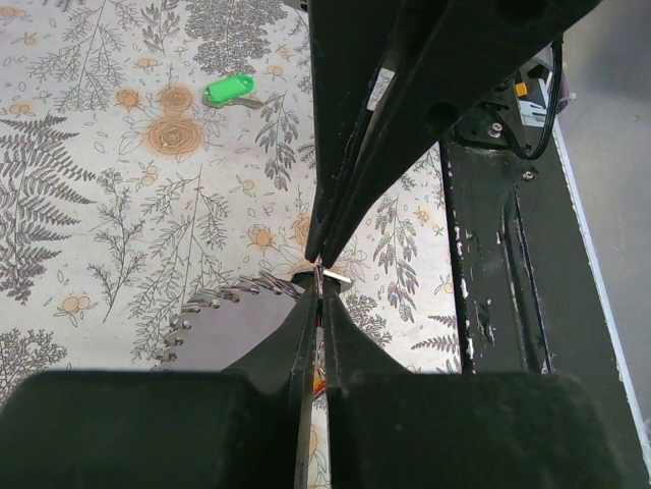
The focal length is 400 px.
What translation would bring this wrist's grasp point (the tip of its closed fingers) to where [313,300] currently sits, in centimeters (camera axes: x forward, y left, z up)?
(-1.6, 0.1, 0.2)

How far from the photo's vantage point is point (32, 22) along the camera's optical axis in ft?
1.153

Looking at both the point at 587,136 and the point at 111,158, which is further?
the point at 587,136

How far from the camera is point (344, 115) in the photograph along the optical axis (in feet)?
0.343

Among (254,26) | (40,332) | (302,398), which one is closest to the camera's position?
(302,398)

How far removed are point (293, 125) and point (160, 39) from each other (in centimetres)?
15.7

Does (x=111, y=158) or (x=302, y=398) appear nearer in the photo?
(x=302, y=398)

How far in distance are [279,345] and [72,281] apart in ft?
0.761

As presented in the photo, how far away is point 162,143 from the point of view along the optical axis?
32.0 cm

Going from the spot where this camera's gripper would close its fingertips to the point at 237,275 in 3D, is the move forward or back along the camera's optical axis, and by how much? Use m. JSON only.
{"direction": "forward", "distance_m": 0.133}

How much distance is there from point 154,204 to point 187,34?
0.191m

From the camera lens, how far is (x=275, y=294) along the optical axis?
157mm

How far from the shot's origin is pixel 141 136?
0.320 meters

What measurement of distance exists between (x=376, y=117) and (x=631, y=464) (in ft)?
1.014

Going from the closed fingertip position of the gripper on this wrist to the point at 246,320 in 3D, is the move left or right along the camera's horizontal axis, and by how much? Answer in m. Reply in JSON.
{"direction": "left", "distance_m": 0.029}

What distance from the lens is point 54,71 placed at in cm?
33.3

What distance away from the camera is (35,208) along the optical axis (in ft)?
0.915

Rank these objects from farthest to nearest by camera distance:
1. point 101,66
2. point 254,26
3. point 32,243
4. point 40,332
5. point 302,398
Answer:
1. point 254,26
2. point 101,66
3. point 32,243
4. point 40,332
5. point 302,398

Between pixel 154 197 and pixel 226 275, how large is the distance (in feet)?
0.278

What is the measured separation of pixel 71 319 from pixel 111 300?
0.083 ft

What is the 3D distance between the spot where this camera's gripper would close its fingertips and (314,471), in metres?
0.145

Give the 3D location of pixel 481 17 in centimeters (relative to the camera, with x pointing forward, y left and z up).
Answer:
(7.2, -2.8, 4.3)

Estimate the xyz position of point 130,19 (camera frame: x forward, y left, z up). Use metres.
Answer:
(0.373, 0.189, 0.219)

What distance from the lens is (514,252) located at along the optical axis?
327 millimetres

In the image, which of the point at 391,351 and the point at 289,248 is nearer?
the point at 391,351

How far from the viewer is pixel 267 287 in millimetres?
158

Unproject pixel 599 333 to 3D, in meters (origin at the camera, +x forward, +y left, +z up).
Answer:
(0.305, -0.212, -0.065)
